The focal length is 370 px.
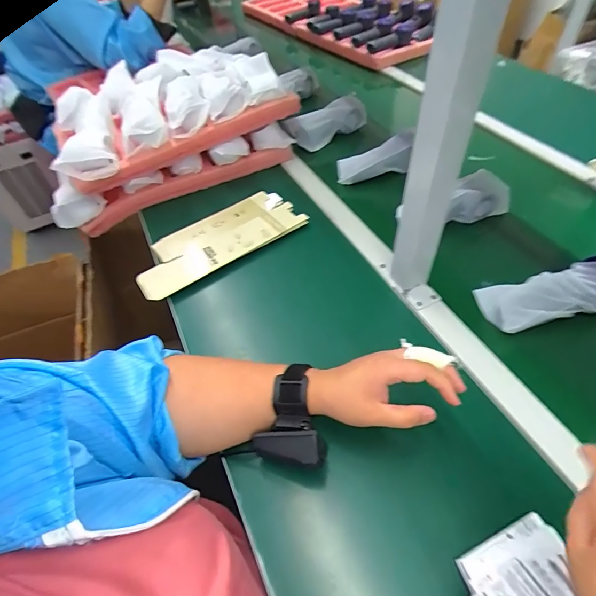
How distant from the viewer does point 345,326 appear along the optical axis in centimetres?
62.3

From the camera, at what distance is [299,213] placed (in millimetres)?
637

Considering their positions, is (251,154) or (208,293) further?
(251,154)

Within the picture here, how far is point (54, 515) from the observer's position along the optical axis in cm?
18.3

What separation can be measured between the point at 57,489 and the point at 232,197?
0.613m

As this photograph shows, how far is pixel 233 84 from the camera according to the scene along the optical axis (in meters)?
0.676

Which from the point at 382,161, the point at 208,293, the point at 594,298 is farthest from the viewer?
the point at 382,161

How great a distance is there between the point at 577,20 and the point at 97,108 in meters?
2.569

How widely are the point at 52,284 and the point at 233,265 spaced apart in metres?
0.631

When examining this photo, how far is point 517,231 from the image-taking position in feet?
2.012

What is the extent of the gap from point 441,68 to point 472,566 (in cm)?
42.4

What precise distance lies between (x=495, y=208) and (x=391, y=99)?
717 millimetres

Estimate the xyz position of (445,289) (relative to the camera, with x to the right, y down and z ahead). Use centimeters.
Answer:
(23.3, -1.4, 58.3)

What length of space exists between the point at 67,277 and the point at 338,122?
757 millimetres

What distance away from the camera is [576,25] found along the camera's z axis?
6.665 feet

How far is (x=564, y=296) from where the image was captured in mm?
459

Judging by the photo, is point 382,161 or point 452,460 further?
point 382,161

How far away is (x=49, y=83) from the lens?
1057mm

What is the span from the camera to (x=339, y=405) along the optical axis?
34.4 cm

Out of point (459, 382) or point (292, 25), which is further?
point (292, 25)

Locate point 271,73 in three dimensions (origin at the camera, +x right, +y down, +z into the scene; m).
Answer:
(-0.049, -0.419, 0.689)

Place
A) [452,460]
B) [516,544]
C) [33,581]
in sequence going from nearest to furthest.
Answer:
[33,581] < [516,544] < [452,460]

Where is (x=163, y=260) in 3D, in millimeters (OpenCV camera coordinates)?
(-215, -59, 589)
